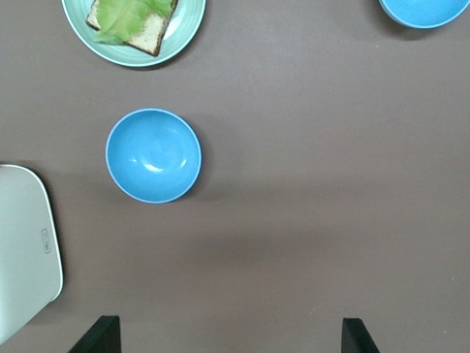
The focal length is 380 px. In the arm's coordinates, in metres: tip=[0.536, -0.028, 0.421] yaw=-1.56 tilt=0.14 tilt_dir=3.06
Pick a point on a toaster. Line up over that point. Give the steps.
Toaster: at (3, 266)
Where the gripper would land: (253, 160)
Error right in the picture ~ -0.313 m
Error up in the picture ~ -0.103 m
Picture right, in the arm's axes = (cos(yaw), sin(yaw)) = (cos(-1.56), sin(-1.56)) = (0.011, -1.000)
Picture up, in the arm's axes = (-sin(yaw), cos(yaw)) = (1.000, 0.011)
Move = error right * picture right + error up * picture up = -0.313 * (0.011, -1.000) + (-0.103) * (1.000, 0.011) = (-0.106, 0.312) m
Target = tip + move = (0.536, -0.028) + (-0.106, 0.312) = (0.430, 0.284) m
Length of the move = sqrt((-0.106)**2 + 0.312**2) = 0.330 m
Lined up before the move (within 0.02 m)? 0.330 >= 0.02, so no
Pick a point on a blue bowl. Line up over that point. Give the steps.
Blue bowl: at (153, 155)
Where the gripper would land: (253, 160)
Error right in the picture ~ -0.152 m
Error up in the picture ~ 0.012 m
Picture right, in the arm's axes = (cos(yaw), sin(yaw)) = (cos(-1.56), sin(-1.56)) = (0.011, -1.000)
Picture up, in the arm's axes = (-sin(yaw), cos(yaw)) = (1.000, 0.011)
Move = error right * picture right + error up * picture up = -0.152 * (0.011, -1.000) + 0.012 * (1.000, 0.011) = (0.010, 0.152) m
Target = tip + move = (0.536, -0.028) + (0.010, 0.152) = (0.546, 0.124) m
Length of the move = sqrt(0.010**2 + 0.152**2) = 0.152 m
Lined up before the move (within 0.02 m)? 0.152 >= 0.02, so no
